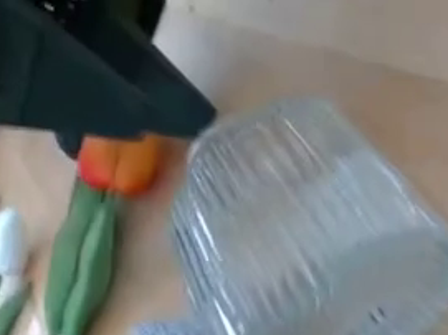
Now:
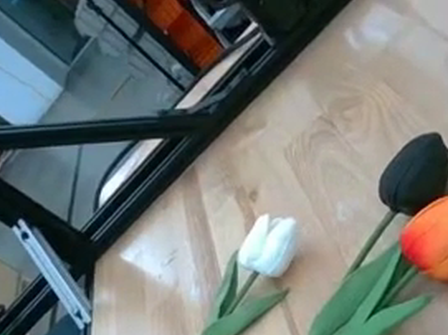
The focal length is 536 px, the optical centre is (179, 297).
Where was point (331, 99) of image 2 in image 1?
hidden
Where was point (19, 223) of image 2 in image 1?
out of view
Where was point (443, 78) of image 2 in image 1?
hidden
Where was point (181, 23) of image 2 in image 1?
out of view
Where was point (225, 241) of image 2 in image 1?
out of view
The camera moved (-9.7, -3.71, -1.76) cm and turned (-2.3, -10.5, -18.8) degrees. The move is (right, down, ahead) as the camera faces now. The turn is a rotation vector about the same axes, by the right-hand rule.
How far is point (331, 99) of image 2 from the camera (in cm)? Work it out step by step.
In image 1: hidden, so can't triangulate
Depth ≈ 45.2 cm
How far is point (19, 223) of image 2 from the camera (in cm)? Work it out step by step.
In image 1: out of view, so can't triangulate
Depth ≈ 63.8 cm
